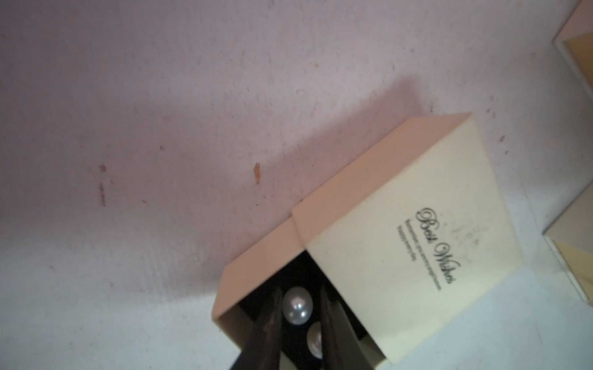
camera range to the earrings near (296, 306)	9 cm
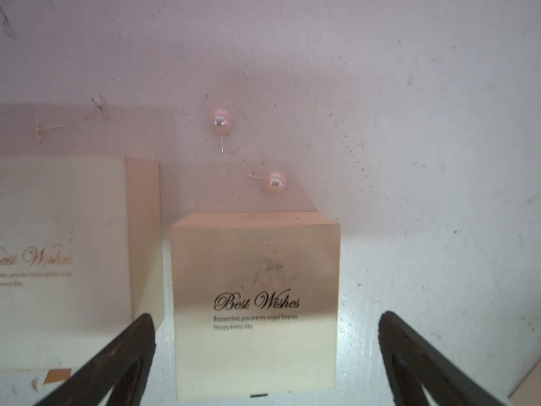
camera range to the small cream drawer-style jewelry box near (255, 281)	11 cm
